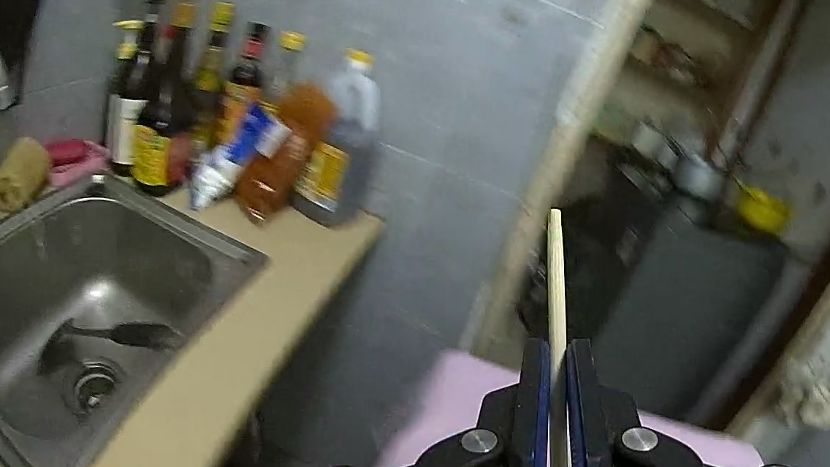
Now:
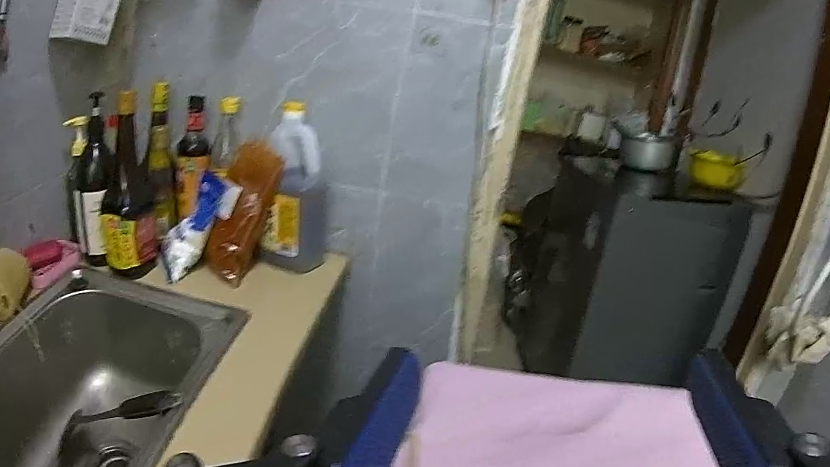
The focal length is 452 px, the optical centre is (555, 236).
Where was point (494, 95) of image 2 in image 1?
[566, 89]
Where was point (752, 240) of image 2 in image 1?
[783, 288]
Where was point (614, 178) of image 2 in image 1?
[660, 197]
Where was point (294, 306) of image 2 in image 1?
[317, 261]
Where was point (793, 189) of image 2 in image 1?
out of view
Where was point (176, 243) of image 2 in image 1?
[207, 170]
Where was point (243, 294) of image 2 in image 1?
[267, 238]
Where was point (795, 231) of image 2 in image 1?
[829, 289]
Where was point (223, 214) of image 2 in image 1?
[264, 151]
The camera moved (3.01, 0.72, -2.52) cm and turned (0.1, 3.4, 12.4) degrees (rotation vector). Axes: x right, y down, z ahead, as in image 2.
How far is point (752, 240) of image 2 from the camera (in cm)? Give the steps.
Same point in image 1: (783, 288)
Lens distortion: too large to triangulate
Estimated depth ≈ 135.0 cm
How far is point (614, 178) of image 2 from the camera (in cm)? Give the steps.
Same point in image 1: (660, 197)
Lens distortion: small
Corrected for the turn = (660, 197) rotated by (-0.1, -3.4, -12.4) degrees = (622, 180)
Disparity in x = 622 - 614 = 8 px, too small to triangulate
Estimated depth ≈ 137.4 cm
